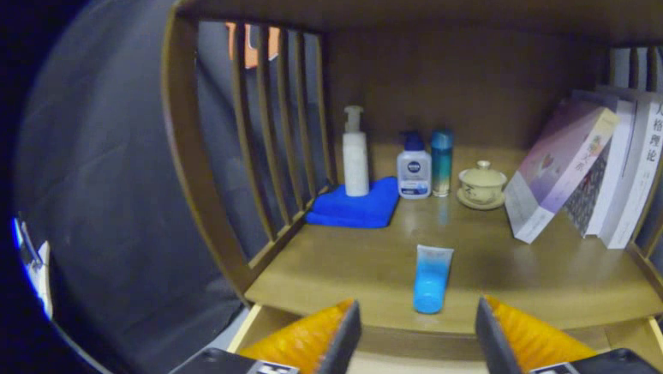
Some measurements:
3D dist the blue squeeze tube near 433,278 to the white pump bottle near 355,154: 12 inches
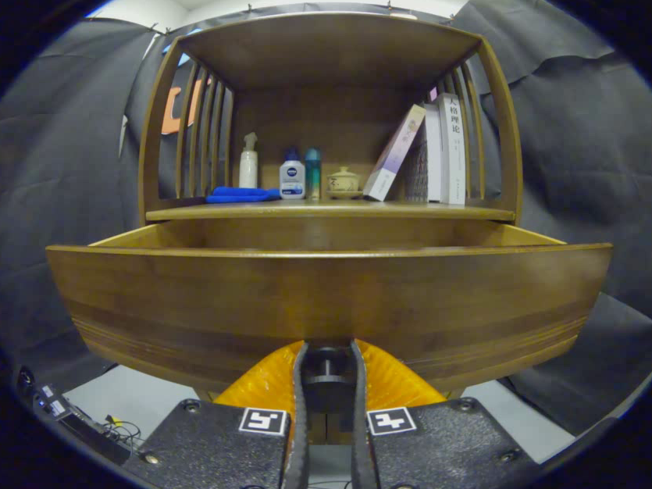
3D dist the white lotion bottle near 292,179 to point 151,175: 13 inches
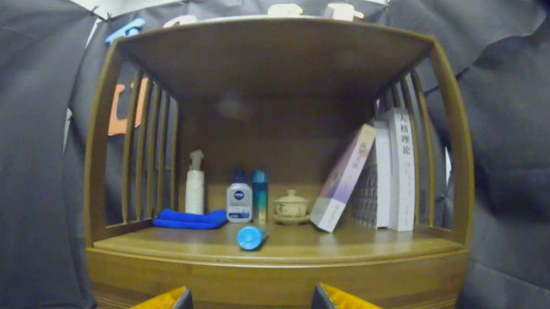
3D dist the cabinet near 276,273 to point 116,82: 16 inches
